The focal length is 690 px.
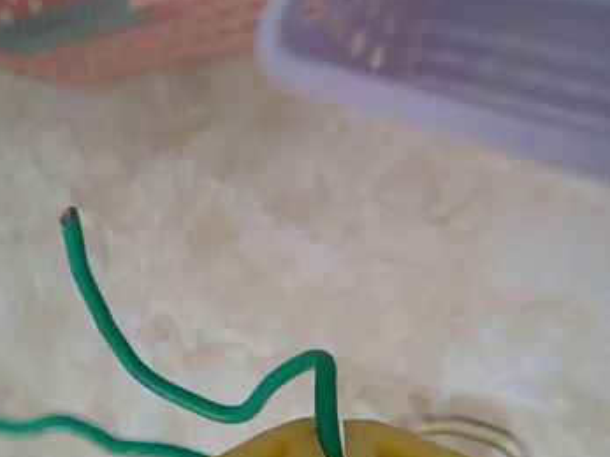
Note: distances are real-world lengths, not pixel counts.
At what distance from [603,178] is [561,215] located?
8.5cm

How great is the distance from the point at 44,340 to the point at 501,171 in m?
0.253

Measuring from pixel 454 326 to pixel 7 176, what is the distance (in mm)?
282

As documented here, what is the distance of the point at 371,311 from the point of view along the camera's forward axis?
0.275m

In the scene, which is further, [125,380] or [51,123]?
[51,123]

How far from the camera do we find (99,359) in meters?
0.349

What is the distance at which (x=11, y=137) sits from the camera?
0.412 m

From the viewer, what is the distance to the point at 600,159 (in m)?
0.159

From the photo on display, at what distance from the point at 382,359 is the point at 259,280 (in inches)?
2.65

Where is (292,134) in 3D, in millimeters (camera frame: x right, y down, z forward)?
(-5, -42, 307)

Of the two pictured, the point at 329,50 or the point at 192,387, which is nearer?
the point at 329,50

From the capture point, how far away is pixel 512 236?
25.0cm

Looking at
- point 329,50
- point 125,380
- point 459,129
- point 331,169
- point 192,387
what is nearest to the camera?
point 459,129

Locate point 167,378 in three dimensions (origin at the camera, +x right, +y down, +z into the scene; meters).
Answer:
(-0.063, 0.069, 0.324)

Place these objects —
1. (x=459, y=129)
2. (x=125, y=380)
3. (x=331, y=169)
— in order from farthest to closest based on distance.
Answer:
(x=125, y=380) → (x=331, y=169) → (x=459, y=129)

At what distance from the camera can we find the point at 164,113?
0.350 m

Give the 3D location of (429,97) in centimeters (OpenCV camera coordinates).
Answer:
(3.4, -3.5, 18.4)

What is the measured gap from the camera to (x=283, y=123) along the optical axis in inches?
12.22

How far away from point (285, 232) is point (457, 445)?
4.40 inches

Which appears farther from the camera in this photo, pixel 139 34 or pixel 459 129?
pixel 139 34

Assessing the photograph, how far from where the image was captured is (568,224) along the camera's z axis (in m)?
0.240

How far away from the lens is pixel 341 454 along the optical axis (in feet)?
0.266

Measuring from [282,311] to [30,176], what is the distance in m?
0.188
